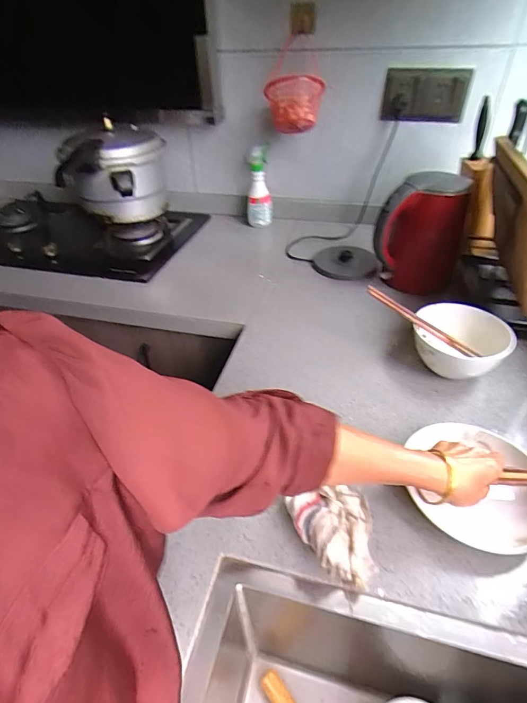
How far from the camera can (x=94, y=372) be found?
0.647 feet

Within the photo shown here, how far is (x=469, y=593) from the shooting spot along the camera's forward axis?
16.90 inches

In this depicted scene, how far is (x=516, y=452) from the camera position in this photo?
0.528 m

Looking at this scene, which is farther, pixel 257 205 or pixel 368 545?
pixel 257 205

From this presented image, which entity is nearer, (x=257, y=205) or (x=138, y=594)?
(x=138, y=594)

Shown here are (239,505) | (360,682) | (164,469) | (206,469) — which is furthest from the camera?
(360,682)

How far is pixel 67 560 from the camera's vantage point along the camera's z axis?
0.631 ft

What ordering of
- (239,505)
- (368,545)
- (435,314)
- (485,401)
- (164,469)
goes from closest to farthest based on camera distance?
(164,469)
(239,505)
(368,545)
(485,401)
(435,314)

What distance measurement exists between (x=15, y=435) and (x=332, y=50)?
124.2cm

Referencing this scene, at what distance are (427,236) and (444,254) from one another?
8.4cm

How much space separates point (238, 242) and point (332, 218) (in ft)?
0.998

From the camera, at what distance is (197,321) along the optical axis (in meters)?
0.863

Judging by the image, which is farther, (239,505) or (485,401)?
(485,401)

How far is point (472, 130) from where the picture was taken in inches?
40.44

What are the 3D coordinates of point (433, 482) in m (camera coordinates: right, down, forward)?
(0.179, 0.138, 0.416)

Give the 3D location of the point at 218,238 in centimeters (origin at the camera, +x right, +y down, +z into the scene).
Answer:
(-14.4, -35.9, 125.8)

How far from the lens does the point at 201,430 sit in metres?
0.277

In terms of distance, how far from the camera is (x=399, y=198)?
0.817 meters

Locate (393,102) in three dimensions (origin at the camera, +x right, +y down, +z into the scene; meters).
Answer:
(0.358, -0.686, 1.090)

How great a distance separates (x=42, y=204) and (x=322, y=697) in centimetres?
159.6

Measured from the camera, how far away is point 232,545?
475 millimetres

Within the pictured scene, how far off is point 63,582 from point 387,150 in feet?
3.954

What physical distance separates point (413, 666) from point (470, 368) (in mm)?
419
